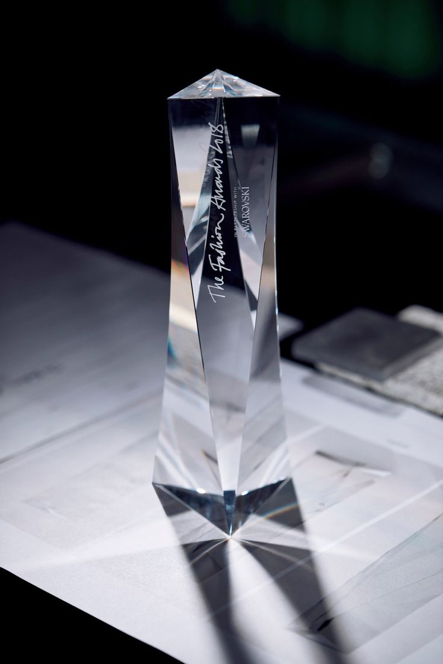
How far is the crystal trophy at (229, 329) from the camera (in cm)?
98.3
